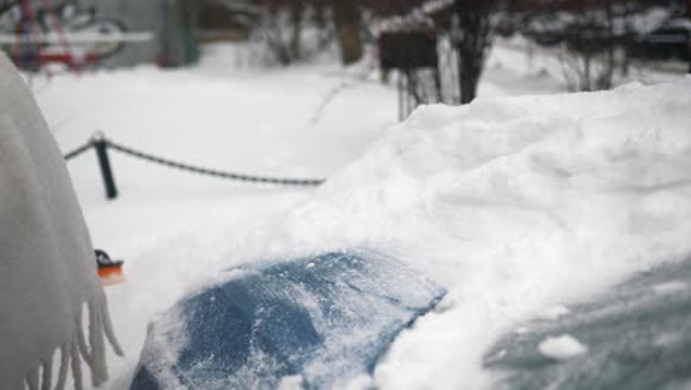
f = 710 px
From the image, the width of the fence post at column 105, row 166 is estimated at 0.07 m.
